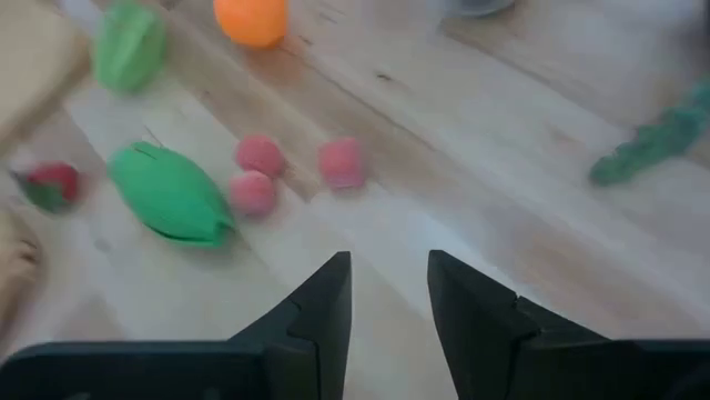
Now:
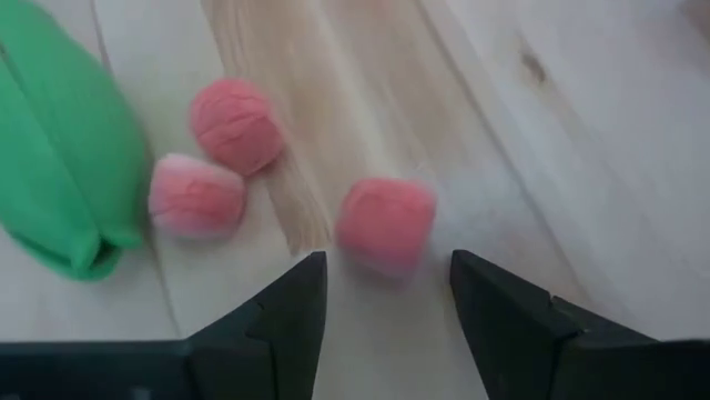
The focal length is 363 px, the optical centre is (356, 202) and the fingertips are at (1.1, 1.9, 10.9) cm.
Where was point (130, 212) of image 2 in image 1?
[221, 207]
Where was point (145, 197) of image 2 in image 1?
[224, 199]
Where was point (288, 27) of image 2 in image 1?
[261, 108]
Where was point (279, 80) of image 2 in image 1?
[268, 132]
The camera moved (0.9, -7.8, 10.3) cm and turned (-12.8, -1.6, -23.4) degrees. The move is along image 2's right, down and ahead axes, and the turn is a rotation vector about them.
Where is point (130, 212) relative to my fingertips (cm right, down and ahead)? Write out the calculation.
In image 1: (221, 207)
Lens distortion: small
Without the rotation = (221, 207) rotated by (12.8, 1.6, 23.4) degrees = (253, 73)
Parallax in y = 73 - 212 = -139 px
Pixels from centre = 73 - 202 = -129 px
Depth = (focal length · move down - pixels from centre · move ahead) / parallax = (363 · (-7.8) - (-129) · 10.3) / (-139) = (-2831.4 - (-1328.7)) / (-139) = -1502.7 / (-139) = 10.8 cm
Right of the camera = (x - centre x) · depth / focal length = (130 - 356) · 10.8 / 363 = -6.7 cm
Down from the camera = (y - centre y) · depth / focal length = (212 - 202) · 10.8 / 363 = 0.3 cm
From the fingertips = (right, down, depth) - fingertips = (-6.7, 0.3, 10.8) - (1.1, 1.9, 10.9) = (-7.8, -1.6, -0.1) cm
If I closed now, would that point be between the fingertips? no
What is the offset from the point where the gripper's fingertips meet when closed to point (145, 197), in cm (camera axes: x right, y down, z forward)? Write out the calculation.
In image 1: (224, 199)
Lens distortion: small
Without the rotation = (224, 199) rotated by (12.8, 1.6, 23.4) degrees = (259, 66)
Parallax in y = 66 - 197 = -131 px
Pixels from centre = 66 - 202 = -136 px
Depth = (focal length · move down - pixels from centre · move ahead) / parallax = (363 · (-7.8) - (-136) · 10.3) / (-131) = (-2831.4 - (-1400.8)) / (-131) = -1430.6 / (-131) = 10.9 cm
Right of the camera = (x - centre x) · depth / focal length = (145 - 356) · 10.9 / 363 = -6.3 cm
Down from the camera = (y - centre y) · depth / focal length = (197 - 202) · 10.9 / 363 = -0.2 cm
From the fingertips = (right, down, depth) - fingertips = (-6.3, -0.2, 10.9) - (1.1, 1.9, 10.9) = (-7.4, -2.1, 0.0) cm
If I closed now, would that point be between the fingertips? no
